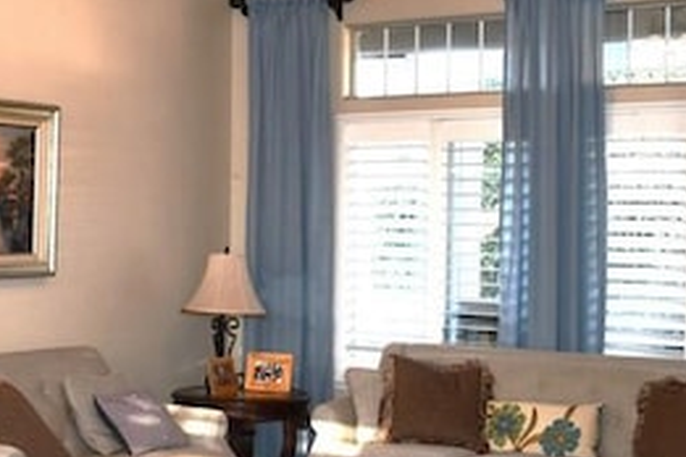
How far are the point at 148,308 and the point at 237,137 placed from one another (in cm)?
127

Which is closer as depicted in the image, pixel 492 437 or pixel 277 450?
pixel 492 437

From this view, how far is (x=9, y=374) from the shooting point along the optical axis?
5750 mm

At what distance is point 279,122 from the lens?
24.9 ft

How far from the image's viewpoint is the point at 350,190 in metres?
7.56

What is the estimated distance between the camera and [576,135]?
6.80 meters

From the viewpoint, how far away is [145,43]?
705 cm

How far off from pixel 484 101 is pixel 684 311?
1.46 meters

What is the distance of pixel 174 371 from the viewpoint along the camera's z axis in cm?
735

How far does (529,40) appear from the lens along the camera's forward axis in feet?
22.7

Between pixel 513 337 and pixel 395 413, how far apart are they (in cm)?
96

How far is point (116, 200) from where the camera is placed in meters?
6.86

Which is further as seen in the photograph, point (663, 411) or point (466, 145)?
point (466, 145)

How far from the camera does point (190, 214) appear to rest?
746 centimetres

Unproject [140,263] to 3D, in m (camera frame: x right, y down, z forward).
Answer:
(-1.06, 0.19, 7.06)

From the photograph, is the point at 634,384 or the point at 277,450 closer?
the point at 634,384

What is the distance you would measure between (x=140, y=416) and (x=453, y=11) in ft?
9.08

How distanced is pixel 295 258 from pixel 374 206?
52 cm

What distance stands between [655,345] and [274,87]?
2465 mm

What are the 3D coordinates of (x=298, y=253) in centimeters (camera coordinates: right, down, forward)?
(-25, 14, 753)

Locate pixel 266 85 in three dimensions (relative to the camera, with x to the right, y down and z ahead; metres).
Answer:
(-0.43, -0.81, 7.65)
